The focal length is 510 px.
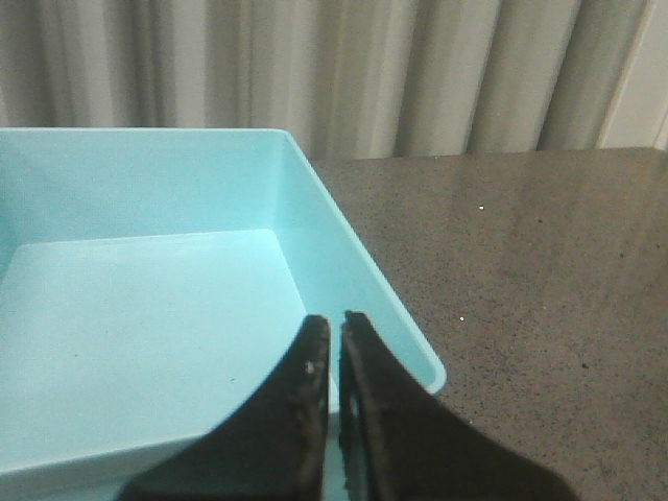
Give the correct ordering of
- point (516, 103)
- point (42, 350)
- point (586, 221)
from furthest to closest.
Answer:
point (516, 103) → point (586, 221) → point (42, 350)

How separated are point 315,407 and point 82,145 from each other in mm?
381

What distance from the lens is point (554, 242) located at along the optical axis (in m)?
0.54

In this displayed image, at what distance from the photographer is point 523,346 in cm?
39.2

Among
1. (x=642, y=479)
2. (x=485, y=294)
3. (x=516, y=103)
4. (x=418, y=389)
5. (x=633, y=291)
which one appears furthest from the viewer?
(x=516, y=103)

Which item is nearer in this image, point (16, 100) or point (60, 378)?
point (60, 378)

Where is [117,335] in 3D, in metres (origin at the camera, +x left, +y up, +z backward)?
(0.145, -0.071, -0.347)

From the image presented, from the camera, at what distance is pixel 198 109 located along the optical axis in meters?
0.59

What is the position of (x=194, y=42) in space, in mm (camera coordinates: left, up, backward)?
(150, 200, -554)

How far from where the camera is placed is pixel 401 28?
0.62m

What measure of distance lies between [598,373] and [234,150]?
1.067 ft

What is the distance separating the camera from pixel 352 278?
29.8cm

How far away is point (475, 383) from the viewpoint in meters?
0.35

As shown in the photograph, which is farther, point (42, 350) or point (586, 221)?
point (586, 221)

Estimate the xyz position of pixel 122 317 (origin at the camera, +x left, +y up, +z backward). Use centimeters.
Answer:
(14.8, -6.2, -36.2)

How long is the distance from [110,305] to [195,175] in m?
0.12

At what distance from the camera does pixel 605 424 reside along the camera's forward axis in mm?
333

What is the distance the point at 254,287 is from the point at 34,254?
0.18 meters

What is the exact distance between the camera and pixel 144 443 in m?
0.17

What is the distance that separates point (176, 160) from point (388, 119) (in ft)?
1.13

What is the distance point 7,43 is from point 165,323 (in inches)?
13.67

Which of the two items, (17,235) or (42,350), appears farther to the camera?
(17,235)

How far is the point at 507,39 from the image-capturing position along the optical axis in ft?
2.37
